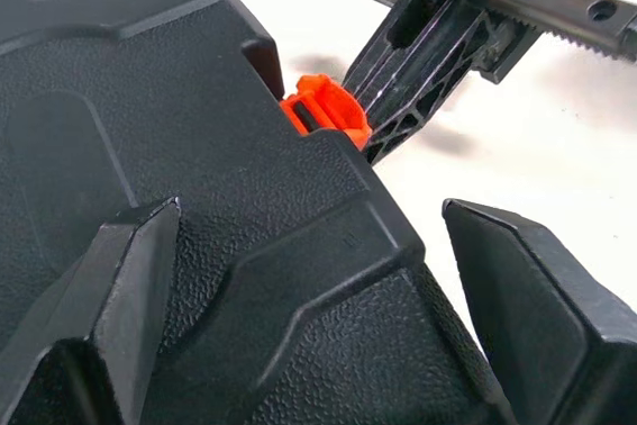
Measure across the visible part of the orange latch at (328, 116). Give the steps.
Physical size ~ 2.6 cm
Edges: (297, 91), (364, 145)
Apparent size = sqrt((364 - 297)**2 + (145 - 91)**2) = 86 px
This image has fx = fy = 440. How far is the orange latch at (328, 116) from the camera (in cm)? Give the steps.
Depth = focal length * physical size / apparent size = 440 * 2.6 / 86 = 13.3 cm
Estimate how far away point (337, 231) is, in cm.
9.8
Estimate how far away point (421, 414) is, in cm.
8.3
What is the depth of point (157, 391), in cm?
8.5
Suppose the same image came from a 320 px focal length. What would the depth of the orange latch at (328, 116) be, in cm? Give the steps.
Depth = focal length * physical size / apparent size = 320 * 2.6 / 86 = 9.7 cm
